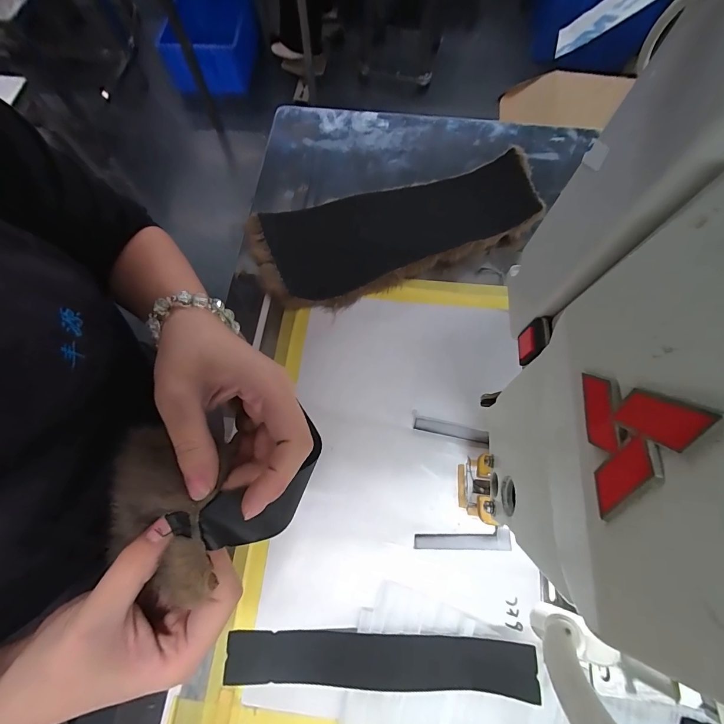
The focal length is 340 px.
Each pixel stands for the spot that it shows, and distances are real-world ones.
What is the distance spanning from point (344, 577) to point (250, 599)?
6.8cm

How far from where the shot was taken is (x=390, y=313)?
1.045 feet

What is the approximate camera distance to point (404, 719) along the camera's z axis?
0.703 feet

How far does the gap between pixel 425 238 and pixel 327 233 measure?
3.84 inches

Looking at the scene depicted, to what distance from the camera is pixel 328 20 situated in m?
1.55

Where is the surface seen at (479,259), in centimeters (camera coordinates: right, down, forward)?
(11.3, -9.9, 33.3)

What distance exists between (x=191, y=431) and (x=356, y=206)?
0.26 metres

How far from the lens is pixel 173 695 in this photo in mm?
229

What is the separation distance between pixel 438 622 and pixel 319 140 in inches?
18.19

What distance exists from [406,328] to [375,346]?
33mm

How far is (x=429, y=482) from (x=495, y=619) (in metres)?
0.10

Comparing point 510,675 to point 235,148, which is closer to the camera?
point 510,675

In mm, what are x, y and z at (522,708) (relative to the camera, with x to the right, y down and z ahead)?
(101, 219, 217)

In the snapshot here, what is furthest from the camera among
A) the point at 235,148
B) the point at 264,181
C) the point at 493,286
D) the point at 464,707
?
the point at 235,148

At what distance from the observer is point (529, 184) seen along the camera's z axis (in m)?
0.32

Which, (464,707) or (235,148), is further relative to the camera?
(235,148)

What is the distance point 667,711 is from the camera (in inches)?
8.61

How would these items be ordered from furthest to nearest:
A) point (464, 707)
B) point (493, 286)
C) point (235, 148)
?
point (235, 148) → point (493, 286) → point (464, 707)

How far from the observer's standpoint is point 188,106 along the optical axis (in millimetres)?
1597

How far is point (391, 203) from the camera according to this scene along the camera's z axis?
0.34 m

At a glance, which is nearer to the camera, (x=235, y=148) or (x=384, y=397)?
(x=384, y=397)

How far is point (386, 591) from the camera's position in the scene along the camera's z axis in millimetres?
246

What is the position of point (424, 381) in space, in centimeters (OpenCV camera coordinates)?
(5.4, 1.7, 29.7)
